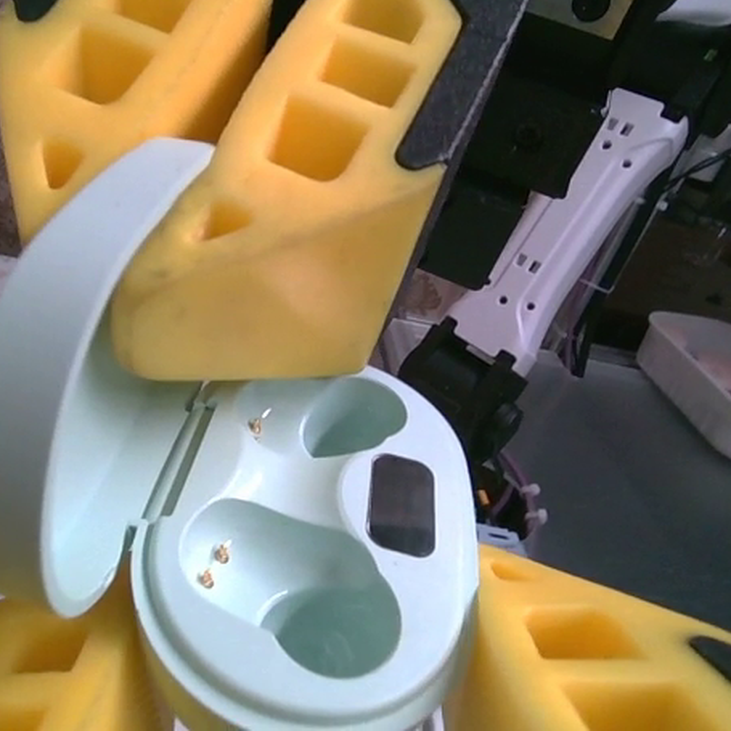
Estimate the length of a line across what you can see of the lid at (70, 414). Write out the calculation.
True size ≈ 4.6 cm
Opposite edges: (6, 593), (169, 139)
Size in the image = √((169 - 6)² + (593 - 139)²) = 482 px
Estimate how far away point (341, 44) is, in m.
0.077
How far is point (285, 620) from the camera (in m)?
0.072
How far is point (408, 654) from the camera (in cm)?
6.4
